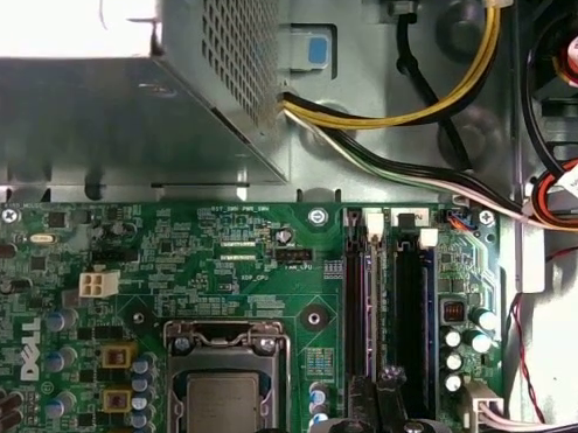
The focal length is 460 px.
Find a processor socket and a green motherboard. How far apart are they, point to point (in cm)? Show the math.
Processor socket: pixel (220, 406), depth ≈ 19.0 cm
Green motherboard: pixel (230, 267), depth ≈ 19.9 cm
Offset across the image ≈ 5.7 cm
Depth offset = 19.9 − 19.0 = 0.9 cm
Straight-line distance = √(offset across the image² + depth offset²) = √(5.7² + 0.9²) = 5.8 cm
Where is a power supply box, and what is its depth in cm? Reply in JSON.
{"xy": [90, 44], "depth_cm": 5.9}
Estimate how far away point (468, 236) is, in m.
0.201
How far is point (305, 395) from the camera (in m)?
0.197
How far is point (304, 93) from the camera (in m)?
0.214
